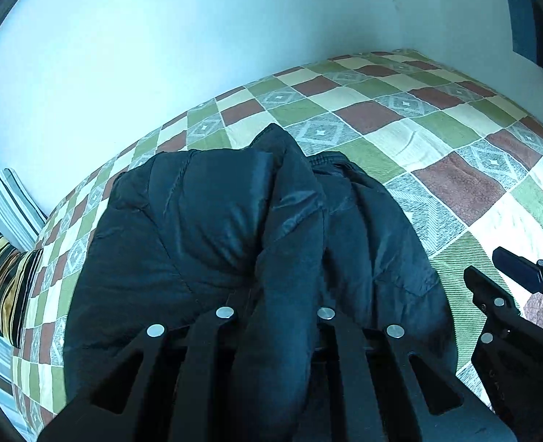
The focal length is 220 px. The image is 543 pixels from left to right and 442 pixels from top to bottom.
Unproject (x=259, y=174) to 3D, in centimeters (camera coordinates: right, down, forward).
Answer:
(-0.8, -3.1, 14.8)

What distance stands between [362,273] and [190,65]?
0.787 meters

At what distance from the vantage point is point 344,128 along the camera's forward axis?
350 millimetres

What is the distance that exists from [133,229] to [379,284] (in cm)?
18.5

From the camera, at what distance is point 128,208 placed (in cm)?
16.7

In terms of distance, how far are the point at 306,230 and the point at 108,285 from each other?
0.485 ft

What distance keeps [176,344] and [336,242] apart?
0.114 metres

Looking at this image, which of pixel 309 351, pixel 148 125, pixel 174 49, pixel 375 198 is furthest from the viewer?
pixel 148 125

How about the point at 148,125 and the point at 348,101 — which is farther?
the point at 148,125

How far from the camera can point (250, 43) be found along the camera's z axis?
0.578 metres

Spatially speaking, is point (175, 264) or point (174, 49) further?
point (174, 49)

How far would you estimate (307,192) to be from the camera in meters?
0.134

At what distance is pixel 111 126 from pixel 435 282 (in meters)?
0.966

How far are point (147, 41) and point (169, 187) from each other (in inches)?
28.71

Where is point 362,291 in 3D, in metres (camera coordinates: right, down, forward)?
(0.054, 0.043, 0.123)

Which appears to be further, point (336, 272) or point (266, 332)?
point (336, 272)

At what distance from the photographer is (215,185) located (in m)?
0.153

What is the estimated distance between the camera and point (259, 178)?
0.482ft

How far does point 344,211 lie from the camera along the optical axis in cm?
16.2

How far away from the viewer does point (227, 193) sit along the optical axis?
147mm

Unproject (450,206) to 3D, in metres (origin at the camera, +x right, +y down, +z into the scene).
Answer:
(0.205, -0.015, 0.198)

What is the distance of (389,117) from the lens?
1.090 ft

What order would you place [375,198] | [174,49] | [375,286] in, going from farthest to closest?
[174,49]
[375,198]
[375,286]
